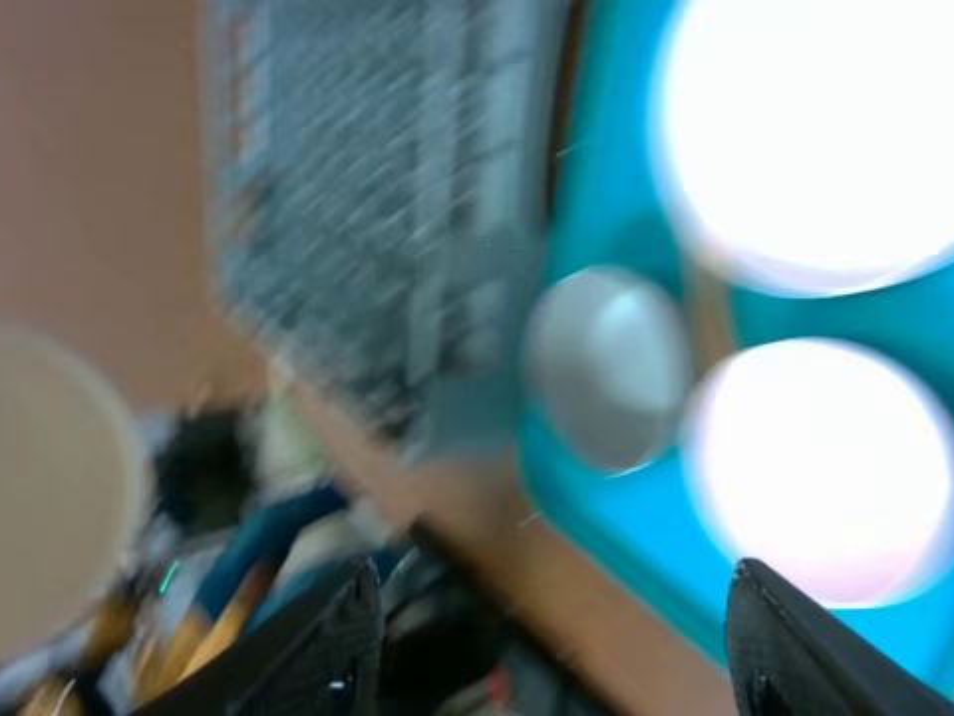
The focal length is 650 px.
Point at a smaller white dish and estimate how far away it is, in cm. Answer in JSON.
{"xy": [607, 341], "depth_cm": 41.3}
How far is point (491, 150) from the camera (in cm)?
40.4
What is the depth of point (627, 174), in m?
0.400
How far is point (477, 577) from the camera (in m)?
0.583
